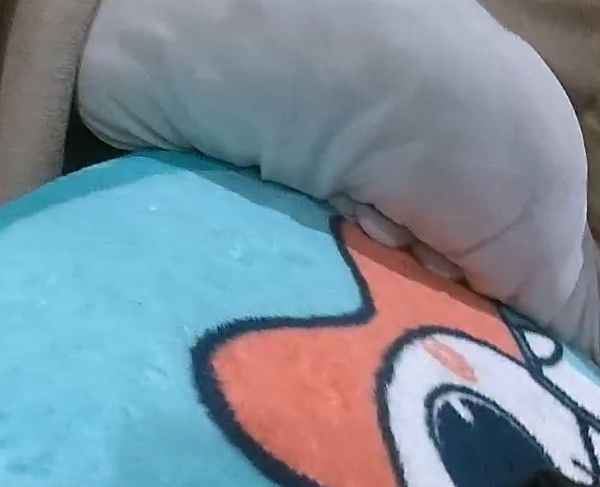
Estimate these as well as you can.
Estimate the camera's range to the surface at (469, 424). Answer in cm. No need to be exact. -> 23 cm
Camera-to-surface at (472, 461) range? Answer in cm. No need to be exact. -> 21 cm
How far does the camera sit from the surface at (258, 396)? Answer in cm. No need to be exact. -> 18 cm
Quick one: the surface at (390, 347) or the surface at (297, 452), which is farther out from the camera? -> the surface at (390, 347)
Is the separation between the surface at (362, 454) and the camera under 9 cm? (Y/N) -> N
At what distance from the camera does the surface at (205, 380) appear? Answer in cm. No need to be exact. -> 18 cm
